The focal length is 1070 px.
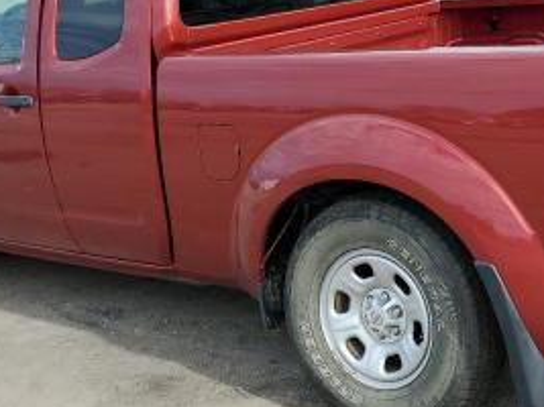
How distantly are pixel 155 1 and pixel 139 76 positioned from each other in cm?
29

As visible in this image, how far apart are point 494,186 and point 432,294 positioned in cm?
44

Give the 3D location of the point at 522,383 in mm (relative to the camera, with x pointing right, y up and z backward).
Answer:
(750, -541, -3168)

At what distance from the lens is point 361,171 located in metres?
3.34

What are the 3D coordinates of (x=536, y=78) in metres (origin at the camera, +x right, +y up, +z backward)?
(0.73, 0.35, -2.91)

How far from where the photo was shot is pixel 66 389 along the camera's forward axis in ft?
14.3

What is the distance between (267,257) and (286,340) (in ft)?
2.97

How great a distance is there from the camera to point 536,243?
303cm

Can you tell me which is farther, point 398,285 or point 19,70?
point 19,70

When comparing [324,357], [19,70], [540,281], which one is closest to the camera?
[540,281]

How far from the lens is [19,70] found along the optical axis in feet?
15.1

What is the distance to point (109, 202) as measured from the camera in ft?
14.4

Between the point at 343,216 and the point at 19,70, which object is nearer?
the point at 343,216

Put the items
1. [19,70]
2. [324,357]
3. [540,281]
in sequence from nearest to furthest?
[540,281] < [324,357] < [19,70]

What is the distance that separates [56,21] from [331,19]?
3.76 feet

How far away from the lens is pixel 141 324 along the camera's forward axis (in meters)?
4.99

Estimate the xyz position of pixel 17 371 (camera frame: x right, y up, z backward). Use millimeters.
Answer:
(-1052, -698, -4608)

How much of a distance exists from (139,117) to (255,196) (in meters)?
0.66

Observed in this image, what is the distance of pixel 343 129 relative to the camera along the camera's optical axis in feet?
11.1

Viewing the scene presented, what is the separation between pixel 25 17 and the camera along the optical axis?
459cm

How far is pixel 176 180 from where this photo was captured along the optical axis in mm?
4066

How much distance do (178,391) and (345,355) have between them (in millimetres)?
834
